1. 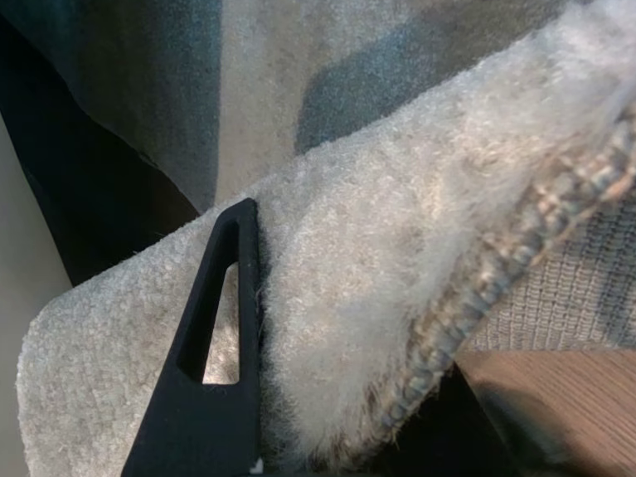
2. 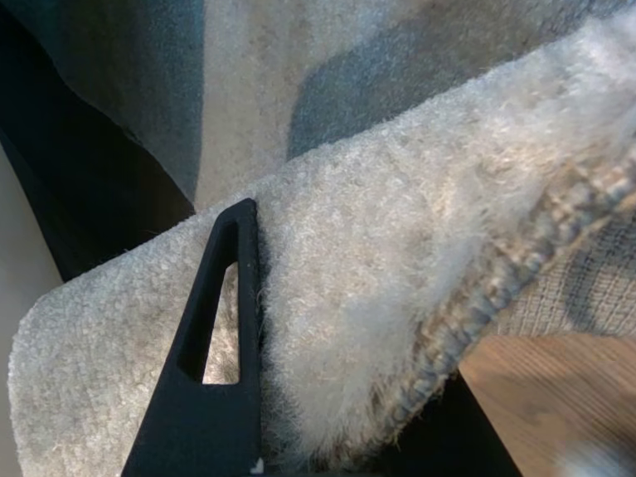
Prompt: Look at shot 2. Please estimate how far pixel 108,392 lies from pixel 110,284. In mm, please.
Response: About 33 mm

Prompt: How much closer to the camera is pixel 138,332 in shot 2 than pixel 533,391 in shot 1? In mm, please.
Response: 142 mm

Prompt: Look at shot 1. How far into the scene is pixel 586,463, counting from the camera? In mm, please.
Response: About 286 mm

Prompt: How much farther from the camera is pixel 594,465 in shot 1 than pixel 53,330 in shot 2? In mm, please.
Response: 117 mm

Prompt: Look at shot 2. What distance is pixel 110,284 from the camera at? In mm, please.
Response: About 158 mm

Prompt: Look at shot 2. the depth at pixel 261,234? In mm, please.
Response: About 125 mm

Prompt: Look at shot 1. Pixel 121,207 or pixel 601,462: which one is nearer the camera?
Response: Pixel 601,462

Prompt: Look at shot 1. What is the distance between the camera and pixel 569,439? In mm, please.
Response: About 286 mm

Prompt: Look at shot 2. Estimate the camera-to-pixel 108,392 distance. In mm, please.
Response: About 145 mm

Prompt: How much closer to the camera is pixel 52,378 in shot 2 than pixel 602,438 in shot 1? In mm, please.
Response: 110 mm

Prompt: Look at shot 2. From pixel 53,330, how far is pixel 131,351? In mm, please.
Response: About 39 mm

